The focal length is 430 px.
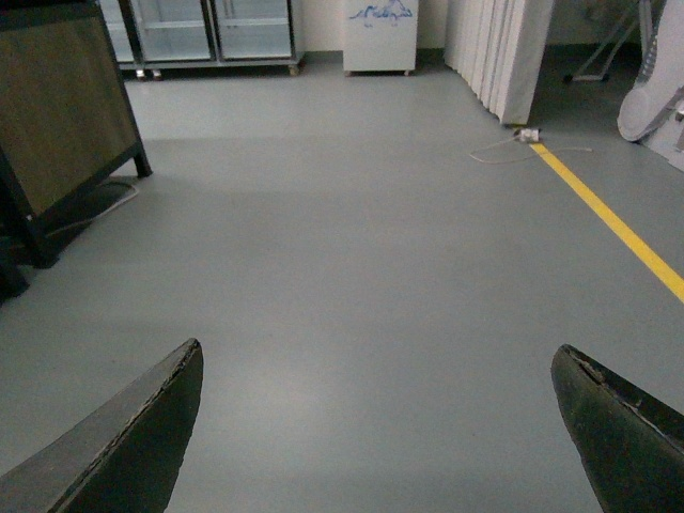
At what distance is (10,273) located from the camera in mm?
1054

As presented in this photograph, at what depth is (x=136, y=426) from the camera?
72mm

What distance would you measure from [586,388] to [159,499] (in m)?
0.09

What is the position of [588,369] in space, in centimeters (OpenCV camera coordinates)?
(5.1, 2.2, 8.7)

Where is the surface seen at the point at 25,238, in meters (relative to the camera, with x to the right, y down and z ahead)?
(-0.853, -0.061, 1.134)

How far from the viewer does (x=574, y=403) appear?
91 mm

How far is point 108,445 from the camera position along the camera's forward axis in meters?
0.07

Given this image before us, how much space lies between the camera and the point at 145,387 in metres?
0.08

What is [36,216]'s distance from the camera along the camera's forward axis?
3.751 feet

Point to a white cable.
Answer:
[494, 160]

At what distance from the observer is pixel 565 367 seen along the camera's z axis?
94 mm

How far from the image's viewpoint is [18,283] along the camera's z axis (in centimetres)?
107.6
